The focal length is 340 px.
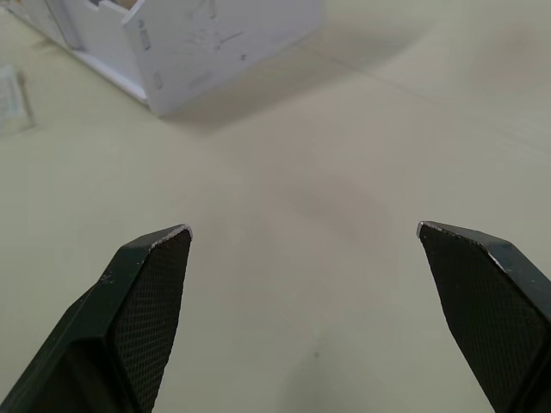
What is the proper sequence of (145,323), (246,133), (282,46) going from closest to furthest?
(145,323) → (246,133) → (282,46)

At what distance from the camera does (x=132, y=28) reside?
7.57 inches

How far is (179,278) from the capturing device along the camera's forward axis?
3.51 inches

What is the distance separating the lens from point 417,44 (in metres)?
0.300

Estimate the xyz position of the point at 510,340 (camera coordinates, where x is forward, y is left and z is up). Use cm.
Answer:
(6.3, -4.4, -2.6)

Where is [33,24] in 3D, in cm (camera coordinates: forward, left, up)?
(31.3, 22.7, 16.9)

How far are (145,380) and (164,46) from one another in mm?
205

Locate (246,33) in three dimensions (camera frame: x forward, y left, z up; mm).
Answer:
(258, 22, 131)

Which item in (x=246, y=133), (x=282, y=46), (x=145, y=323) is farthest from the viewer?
(x=282, y=46)

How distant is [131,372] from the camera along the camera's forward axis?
0.061m

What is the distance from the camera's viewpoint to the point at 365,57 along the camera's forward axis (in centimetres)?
28.9

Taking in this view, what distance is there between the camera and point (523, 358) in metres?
0.060

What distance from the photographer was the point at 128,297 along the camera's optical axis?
6.2 centimetres

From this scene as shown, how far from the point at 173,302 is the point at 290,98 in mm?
204

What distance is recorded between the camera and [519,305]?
2.39 inches

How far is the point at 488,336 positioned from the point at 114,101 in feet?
0.908

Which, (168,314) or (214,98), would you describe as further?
(214,98)

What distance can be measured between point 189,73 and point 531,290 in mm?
235

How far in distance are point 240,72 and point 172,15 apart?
0.081 metres

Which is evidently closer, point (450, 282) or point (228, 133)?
point (450, 282)

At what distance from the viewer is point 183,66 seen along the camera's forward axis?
23.2 centimetres

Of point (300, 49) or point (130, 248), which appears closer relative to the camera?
point (130, 248)

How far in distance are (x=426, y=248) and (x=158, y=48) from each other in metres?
0.197
